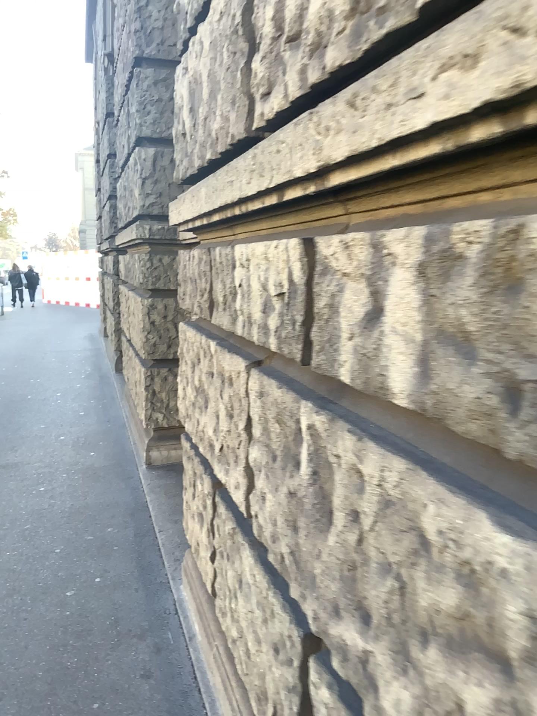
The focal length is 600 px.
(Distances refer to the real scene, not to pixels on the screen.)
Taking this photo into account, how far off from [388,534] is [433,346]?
29cm

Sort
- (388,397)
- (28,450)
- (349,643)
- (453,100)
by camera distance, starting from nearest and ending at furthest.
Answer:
(453,100) → (388,397) → (349,643) → (28,450)

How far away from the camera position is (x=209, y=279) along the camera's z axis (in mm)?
1918

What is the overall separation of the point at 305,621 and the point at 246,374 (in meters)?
0.62

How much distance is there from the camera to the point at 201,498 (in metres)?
2.20

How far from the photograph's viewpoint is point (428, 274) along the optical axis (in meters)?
0.73

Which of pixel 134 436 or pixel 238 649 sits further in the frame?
pixel 134 436

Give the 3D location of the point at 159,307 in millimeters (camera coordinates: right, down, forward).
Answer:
(-772, -304, 4254)

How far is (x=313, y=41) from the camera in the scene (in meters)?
1.06

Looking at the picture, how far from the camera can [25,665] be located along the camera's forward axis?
2.28 m

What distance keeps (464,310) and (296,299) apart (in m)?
0.54

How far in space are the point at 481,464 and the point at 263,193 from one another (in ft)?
2.55

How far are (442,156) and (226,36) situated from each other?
1.06 meters

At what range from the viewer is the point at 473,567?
658 millimetres

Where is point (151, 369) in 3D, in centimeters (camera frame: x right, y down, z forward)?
(-86, 14, 441)

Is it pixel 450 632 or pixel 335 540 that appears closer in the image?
pixel 450 632

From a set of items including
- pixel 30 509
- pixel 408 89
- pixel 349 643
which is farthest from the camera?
pixel 30 509

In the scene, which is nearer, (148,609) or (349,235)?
(349,235)

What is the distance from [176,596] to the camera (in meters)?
2.72

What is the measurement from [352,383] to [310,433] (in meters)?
0.20

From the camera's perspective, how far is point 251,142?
1353mm

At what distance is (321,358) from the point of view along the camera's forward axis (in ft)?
3.50

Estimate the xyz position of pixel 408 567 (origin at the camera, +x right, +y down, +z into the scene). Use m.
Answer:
(0.18, 0.28, 0.77)
